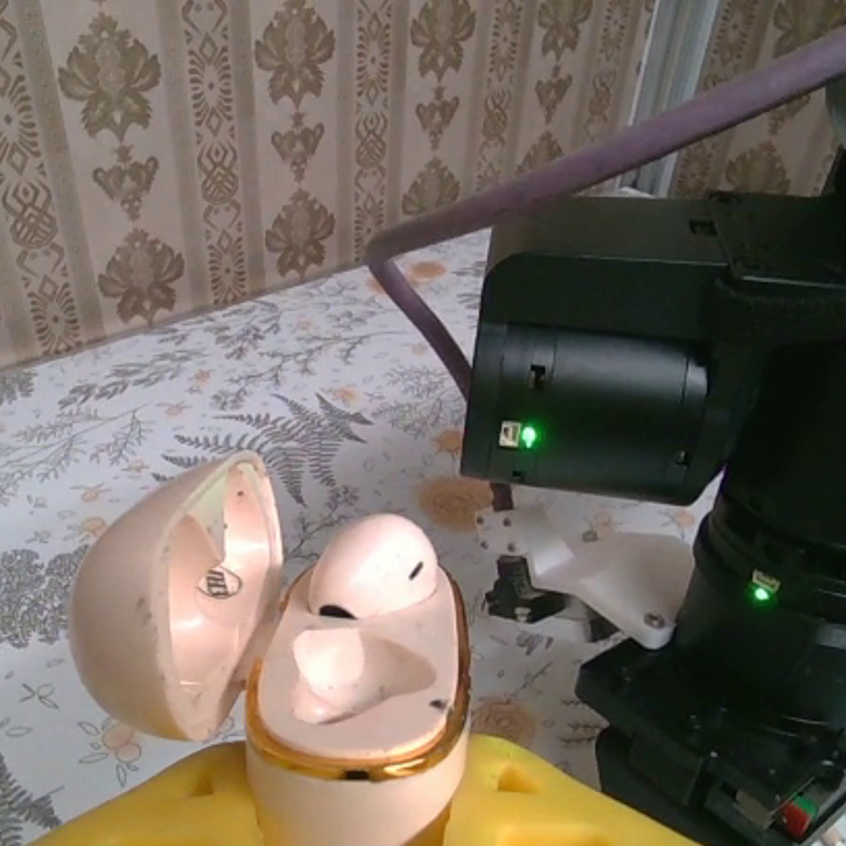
Input: Should a rope on the lid near [144, 623] be pulled rightwards to centre it in the frame?
Output: yes
Input: Put a dot at the midpoint of the pale earbud near [378, 567] and the lid near [144, 623]: is the pale earbud near [378, 567] to the dot's right or left?
Output: right
